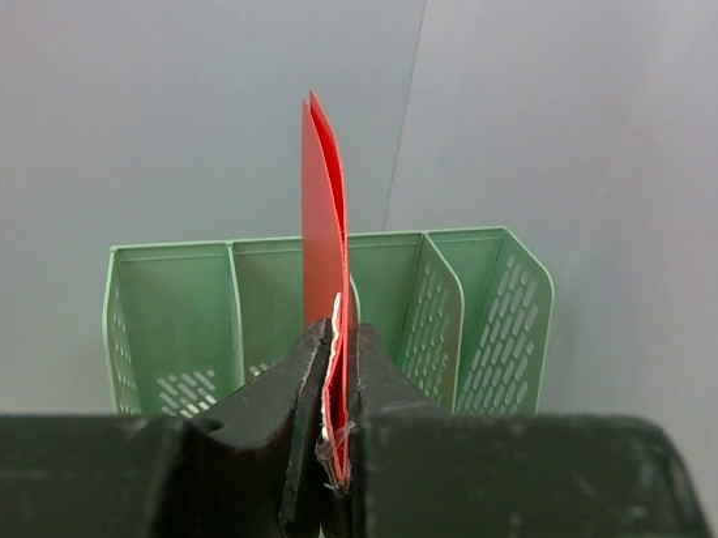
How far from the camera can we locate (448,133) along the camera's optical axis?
56.6 cm

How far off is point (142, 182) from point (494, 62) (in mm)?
347

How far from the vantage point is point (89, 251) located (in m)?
0.441

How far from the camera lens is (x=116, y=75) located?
0.388 m

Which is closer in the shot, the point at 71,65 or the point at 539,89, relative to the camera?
the point at 71,65

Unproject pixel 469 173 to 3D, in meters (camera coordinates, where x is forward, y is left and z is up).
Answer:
(0.561, -0.121, 0.105)

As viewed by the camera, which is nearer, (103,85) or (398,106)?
(103,85)

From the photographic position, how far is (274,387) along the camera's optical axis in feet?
0.309

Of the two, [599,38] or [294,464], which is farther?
[599,38]

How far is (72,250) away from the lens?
1.413 ft

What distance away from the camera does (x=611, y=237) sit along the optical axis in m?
0.467

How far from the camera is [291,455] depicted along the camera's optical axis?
0.069m

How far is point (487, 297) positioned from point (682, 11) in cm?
27.1

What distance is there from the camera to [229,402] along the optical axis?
0.288 ft

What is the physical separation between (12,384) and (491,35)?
1.794ft

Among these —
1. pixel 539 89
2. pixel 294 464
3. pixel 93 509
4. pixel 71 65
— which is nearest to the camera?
pixel 93 509

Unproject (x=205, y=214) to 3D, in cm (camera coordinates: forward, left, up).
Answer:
(50.2, 15.0, 5.3)

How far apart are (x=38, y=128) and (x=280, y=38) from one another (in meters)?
0.213

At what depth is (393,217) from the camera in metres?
0.671

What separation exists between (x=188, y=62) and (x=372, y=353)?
0.384 m

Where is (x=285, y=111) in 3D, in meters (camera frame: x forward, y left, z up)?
(0.504, 0.072, 0.154)

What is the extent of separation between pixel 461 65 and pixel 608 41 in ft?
0.489

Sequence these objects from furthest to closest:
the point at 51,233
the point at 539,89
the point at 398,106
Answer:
the point at 398,106, the point at 539,89, the point at 51,233
